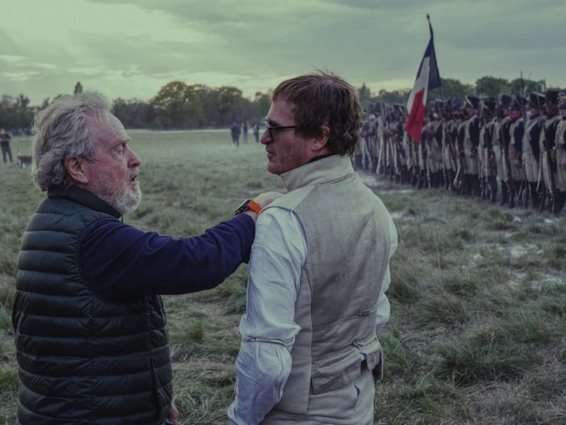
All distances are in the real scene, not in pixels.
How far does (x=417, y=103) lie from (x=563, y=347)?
892 cm

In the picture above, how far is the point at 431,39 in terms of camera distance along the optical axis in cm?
1287

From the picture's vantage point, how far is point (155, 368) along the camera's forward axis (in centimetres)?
209

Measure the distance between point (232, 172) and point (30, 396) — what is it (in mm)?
21437

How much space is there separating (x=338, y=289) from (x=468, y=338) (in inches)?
133

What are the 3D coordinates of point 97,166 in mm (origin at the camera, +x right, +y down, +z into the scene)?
(-571, -142, 2098)

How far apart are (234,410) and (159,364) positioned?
0.32 metres

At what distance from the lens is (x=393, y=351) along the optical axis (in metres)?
4.82

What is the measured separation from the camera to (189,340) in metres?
5.33

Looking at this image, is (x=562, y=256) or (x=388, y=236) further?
(x=562, y=256)

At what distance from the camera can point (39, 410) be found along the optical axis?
2054mm

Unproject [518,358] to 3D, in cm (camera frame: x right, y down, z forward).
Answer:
(156, 96, 464)

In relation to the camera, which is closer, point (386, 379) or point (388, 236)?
point (388, 236)

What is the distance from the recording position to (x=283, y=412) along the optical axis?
1.92 metres

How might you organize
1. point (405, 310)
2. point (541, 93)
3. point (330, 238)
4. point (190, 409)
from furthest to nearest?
1. point (541, 93)
2. point (405, 310)
3. point (190, 409)
4. point (330, 238)

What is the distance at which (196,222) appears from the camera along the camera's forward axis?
11.2 metres

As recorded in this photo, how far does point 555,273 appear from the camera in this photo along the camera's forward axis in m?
7.35

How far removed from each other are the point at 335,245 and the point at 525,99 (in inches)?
493

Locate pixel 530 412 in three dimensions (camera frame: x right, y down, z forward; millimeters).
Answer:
(1404, 1135, 3988)

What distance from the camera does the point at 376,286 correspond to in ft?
6.70

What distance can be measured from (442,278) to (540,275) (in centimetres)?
118

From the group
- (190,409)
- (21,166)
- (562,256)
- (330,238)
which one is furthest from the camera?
(21,166)

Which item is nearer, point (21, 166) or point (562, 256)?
point (562, 256)
